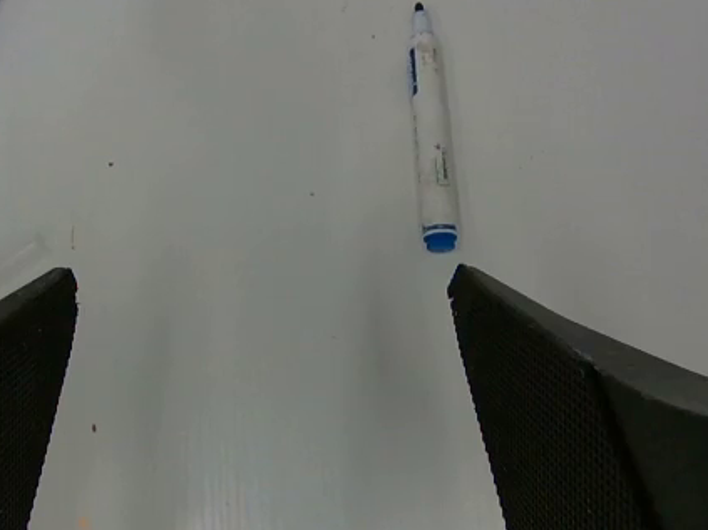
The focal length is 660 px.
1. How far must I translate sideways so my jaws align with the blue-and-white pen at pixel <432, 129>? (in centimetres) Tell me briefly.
Close to 8.4 cm to the right.
